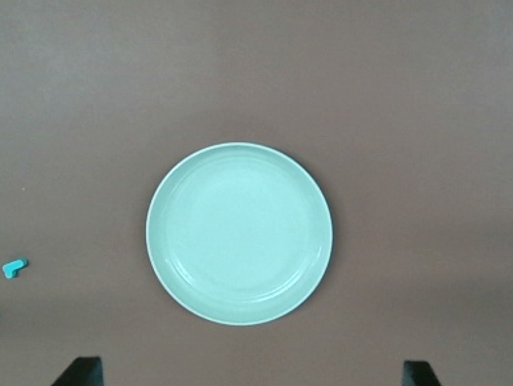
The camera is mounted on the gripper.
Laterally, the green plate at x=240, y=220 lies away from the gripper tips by 1.6 inches left.
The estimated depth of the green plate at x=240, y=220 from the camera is 21.9 inches.
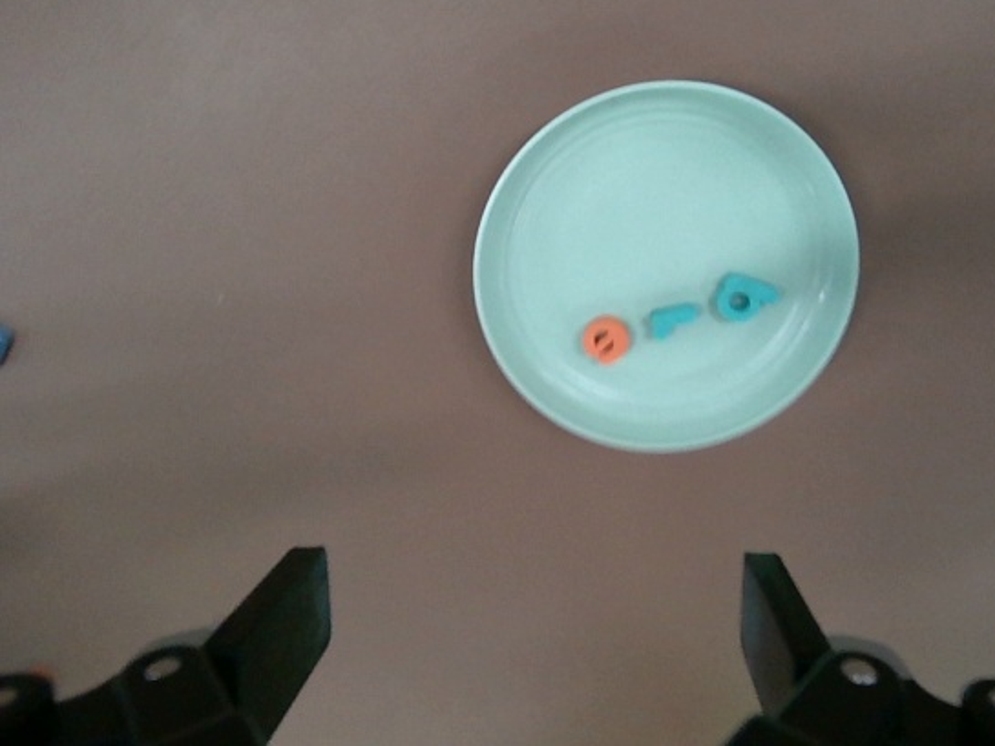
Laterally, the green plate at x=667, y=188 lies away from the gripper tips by 2.1 inches right.
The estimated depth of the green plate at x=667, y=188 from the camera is 14.5 inches.
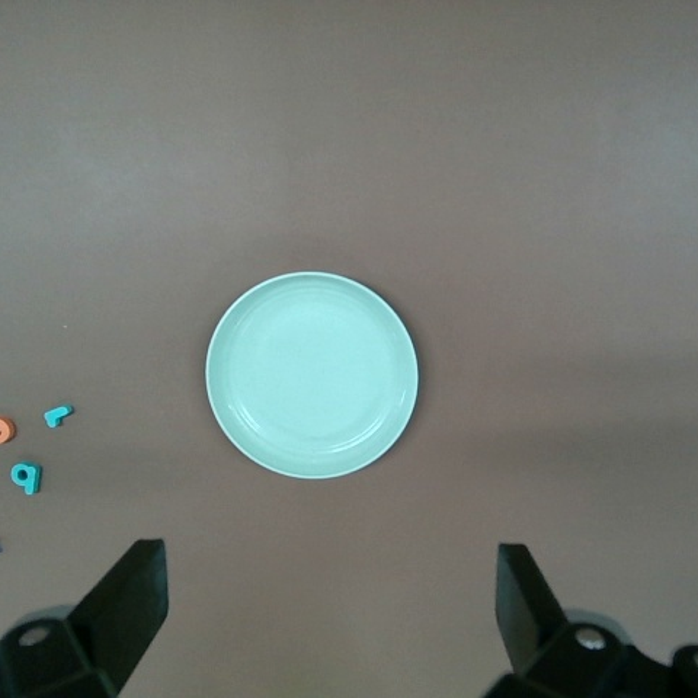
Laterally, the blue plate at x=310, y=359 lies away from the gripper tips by 1.8 inches left.
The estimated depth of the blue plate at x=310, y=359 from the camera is 21.3 inches.
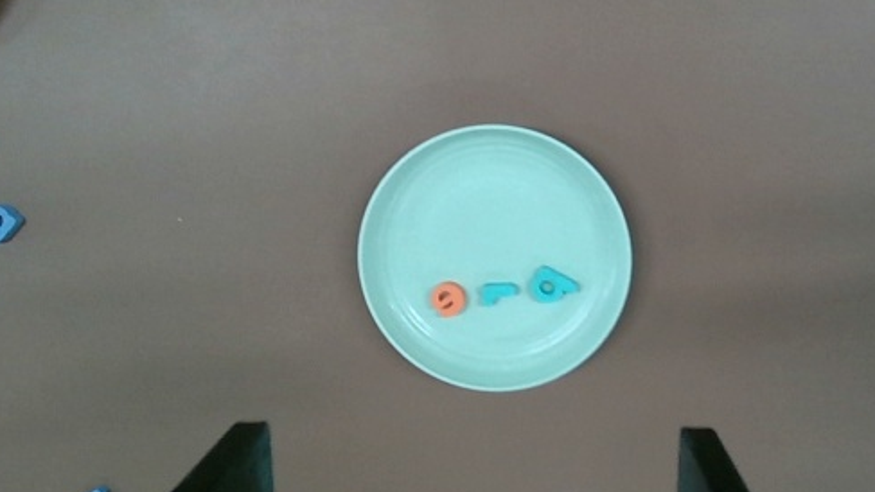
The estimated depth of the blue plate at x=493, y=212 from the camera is 20.4 inches.
